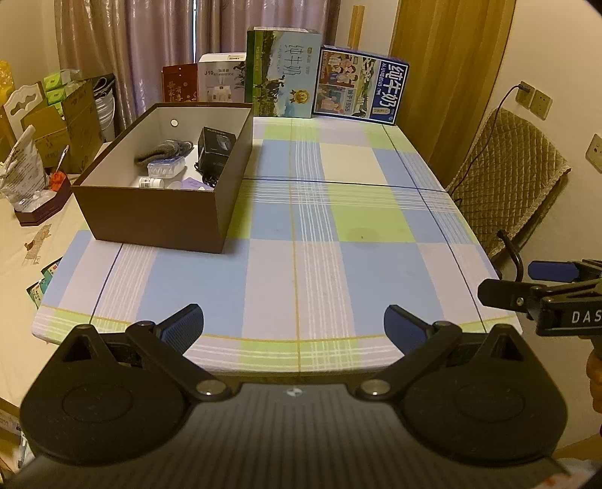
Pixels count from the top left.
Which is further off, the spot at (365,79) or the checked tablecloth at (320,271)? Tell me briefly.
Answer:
The spot at (365,79), I'd say.
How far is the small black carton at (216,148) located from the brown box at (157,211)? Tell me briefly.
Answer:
~21.8 cm
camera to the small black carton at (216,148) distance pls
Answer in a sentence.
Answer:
I'd estimate 51.9 cm.
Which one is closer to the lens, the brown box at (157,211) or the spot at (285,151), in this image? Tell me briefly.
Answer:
Should be the brown box at (157,211).
